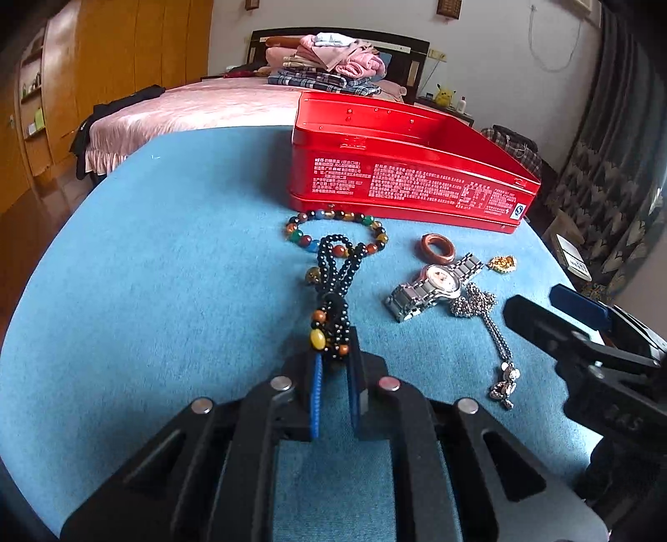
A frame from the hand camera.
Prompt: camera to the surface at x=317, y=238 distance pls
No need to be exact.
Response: The camera is 18 cm from the surface at x=317, y=238.

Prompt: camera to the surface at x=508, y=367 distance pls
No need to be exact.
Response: The camera is 12 cm from the surface at x=508, y=367.

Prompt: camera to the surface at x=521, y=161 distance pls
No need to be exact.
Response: The camera is 152 cm from the surface at x=521, y=161.

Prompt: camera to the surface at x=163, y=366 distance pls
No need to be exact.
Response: The camera is 10 cm from the surface at x=163, y=366.

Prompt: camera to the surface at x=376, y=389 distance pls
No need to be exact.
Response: The camera is 8 cm from the surface at x=376, y=389.

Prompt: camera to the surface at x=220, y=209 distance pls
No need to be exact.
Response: The camera is 19 cm from the surface at x=220, y=209.

